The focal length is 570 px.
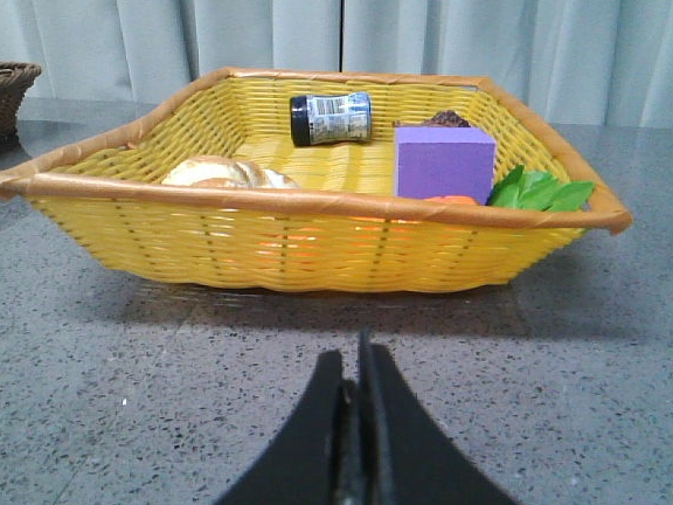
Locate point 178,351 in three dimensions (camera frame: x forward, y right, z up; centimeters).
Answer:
(27.8, -7.5, -4.7)

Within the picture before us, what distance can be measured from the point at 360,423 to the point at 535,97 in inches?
28.57

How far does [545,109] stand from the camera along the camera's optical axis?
0.732m

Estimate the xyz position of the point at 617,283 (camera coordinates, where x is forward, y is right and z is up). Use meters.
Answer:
(0.347, 0.169, -0.019)

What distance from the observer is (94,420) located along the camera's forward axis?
0.236 m

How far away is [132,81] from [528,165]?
583 millimetres

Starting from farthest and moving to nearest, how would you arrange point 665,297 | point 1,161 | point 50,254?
point 1,161
point 50,254
point 665,297

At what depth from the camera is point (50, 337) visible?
0.288m

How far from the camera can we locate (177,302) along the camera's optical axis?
31.9 centimetres

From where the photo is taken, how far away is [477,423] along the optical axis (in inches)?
9.31

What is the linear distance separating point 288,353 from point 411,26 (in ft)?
1.811

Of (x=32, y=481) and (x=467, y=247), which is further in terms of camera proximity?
(x=467, y=247)

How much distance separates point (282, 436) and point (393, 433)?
0.62 inches

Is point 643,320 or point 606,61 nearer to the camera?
point 643,320

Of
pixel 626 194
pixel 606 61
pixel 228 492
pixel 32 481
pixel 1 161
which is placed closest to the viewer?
pixel 228 492

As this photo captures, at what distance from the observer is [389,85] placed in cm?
59.1

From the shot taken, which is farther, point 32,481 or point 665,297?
point 665,297

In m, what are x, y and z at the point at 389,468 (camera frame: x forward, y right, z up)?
(0.073, 0.007, -0.027)

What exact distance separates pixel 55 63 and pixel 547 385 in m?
0.765

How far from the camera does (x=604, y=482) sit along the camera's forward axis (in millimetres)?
211

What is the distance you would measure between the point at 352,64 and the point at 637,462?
1.994 ft

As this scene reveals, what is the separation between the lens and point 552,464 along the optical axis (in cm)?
21.8

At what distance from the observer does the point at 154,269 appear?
0.293m
